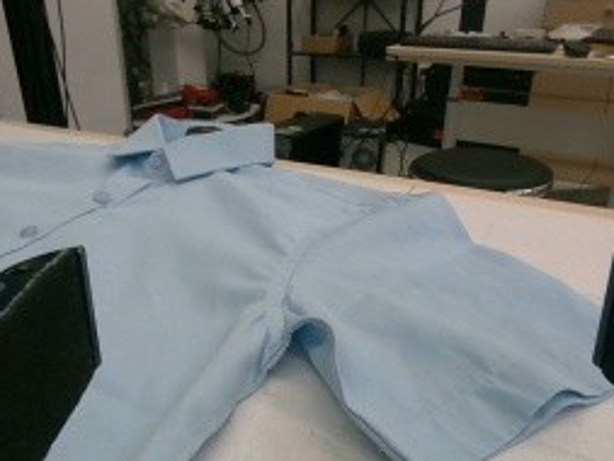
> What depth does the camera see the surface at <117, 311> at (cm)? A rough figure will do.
27 centimeters
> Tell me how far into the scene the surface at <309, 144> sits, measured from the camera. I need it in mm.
1873 millimeters
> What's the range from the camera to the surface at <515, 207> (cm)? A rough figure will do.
41 centimeters
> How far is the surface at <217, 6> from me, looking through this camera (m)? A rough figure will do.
2.90 meters
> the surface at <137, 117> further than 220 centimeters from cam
yep
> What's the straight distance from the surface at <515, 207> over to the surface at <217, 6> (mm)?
2851 millimeters
